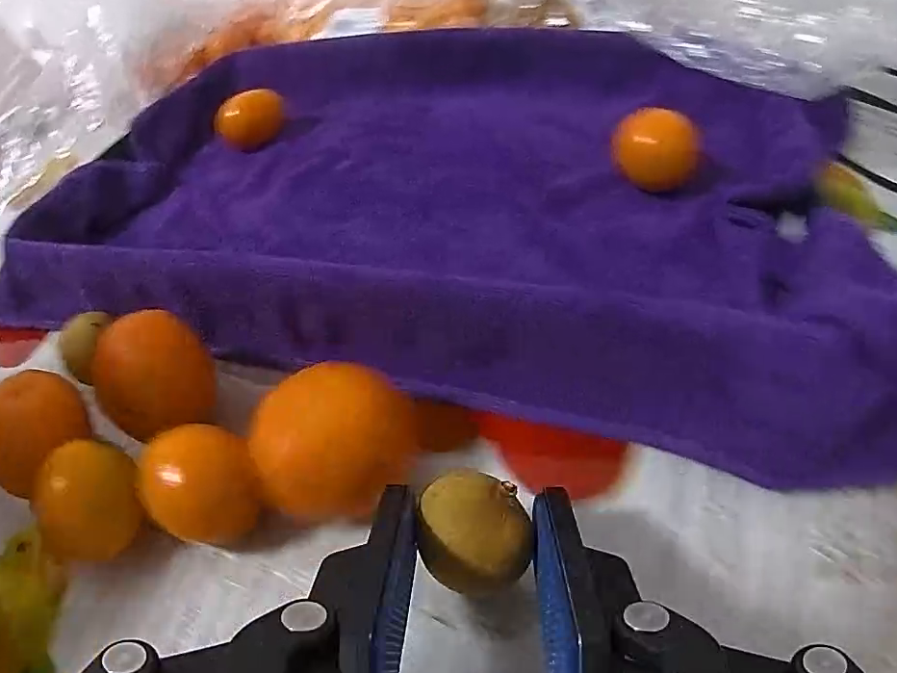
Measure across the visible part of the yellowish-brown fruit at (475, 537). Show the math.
Physical span ≈ 2.5 cm
Edge pixels: (475, 471), (475, 595)
Apparent span = 595 - 471 = 124 px
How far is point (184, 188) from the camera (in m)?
0.273
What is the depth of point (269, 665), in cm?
6.4
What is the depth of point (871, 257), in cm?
13.5
